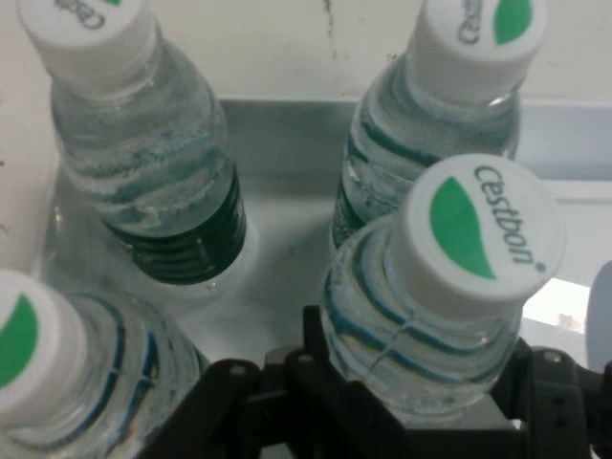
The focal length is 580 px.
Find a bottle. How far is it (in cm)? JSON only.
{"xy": [443, 102], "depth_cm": 15.7}
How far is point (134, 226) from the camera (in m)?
0.222
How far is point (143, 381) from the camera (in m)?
0.157
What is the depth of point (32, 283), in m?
0.125
